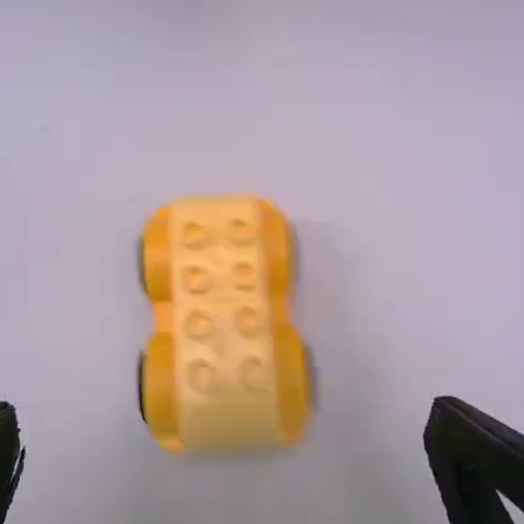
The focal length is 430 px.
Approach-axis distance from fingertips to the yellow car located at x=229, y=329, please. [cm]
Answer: 4.8 cm
